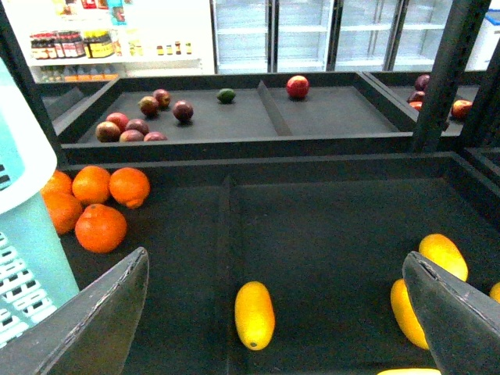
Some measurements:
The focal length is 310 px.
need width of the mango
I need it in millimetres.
63
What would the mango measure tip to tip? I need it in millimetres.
107
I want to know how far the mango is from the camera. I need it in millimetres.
469
